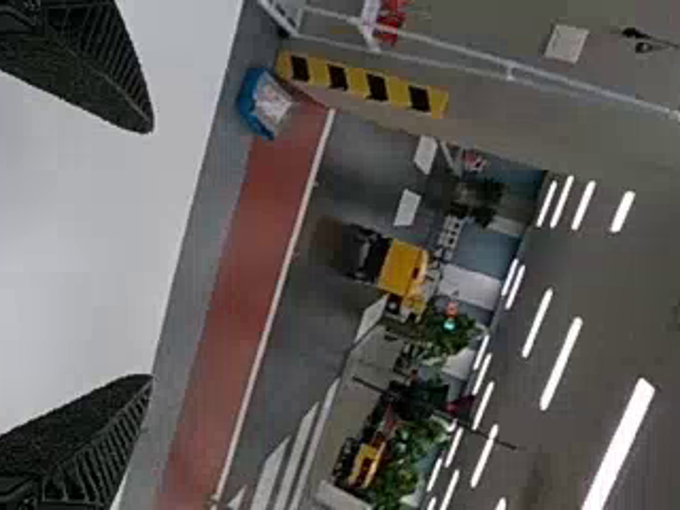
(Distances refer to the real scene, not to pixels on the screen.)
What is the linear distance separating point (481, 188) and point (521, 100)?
12.948 metres

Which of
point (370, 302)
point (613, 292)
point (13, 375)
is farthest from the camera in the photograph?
point (370, 302)

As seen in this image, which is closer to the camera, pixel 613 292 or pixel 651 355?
pixel 651 355

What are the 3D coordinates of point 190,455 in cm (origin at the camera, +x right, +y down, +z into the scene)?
(-90.9, 121.9, 277.7)

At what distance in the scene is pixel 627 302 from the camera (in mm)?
4503

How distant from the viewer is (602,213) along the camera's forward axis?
21.346 feet

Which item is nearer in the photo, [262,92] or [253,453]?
[262,92]

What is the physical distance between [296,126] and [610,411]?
143.58 inches

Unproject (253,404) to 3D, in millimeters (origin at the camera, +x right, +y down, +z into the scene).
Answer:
(-655, 1139, 3494)

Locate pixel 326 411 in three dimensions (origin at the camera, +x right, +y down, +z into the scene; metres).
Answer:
(-0.188, 2.094, 6.170)

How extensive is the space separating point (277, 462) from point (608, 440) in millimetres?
3070

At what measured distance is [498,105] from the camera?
1834 mm

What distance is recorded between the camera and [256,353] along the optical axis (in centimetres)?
321.7

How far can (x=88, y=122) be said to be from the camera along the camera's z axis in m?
0.319

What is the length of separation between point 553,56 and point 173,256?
1786mm

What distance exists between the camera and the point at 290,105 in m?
2.009

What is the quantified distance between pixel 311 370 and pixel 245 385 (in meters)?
1.674

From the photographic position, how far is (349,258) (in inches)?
189.41

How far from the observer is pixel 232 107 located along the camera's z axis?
1921 millimetres

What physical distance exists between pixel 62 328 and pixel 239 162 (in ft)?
6.092

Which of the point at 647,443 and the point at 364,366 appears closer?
the point at 647,443

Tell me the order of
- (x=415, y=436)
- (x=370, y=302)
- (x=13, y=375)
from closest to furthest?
1. (x=13, y=375)
2. (x=370, y=302)
3. (x=415, y=436)

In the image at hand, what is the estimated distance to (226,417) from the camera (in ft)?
10.144
